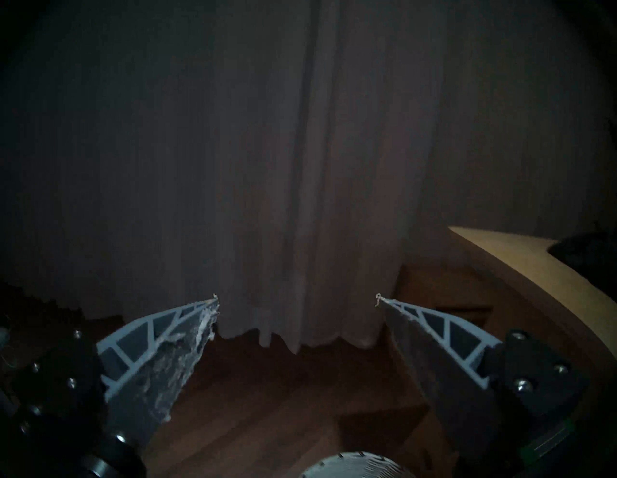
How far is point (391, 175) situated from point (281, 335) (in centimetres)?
82.7

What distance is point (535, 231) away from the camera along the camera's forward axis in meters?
0.98

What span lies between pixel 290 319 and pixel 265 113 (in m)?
0.79

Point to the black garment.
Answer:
[591,257]

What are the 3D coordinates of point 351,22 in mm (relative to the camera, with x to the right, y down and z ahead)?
(146, -673, 627)

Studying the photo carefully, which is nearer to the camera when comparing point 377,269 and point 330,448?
point 330,448

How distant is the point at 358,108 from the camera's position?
73.3 centimetres

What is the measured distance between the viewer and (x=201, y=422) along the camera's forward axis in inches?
26.67

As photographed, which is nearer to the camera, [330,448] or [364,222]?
[330,448]

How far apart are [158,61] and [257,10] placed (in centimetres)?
35.1

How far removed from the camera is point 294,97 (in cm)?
70.1

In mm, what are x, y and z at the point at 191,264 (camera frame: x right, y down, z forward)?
(-448, 105, 907)

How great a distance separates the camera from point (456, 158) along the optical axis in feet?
2.78

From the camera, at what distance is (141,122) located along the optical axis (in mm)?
694

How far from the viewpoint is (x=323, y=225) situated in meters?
0.86

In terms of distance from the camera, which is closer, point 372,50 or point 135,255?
point 372,50

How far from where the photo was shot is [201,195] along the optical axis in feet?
2.71

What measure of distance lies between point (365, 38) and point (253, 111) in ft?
1.42
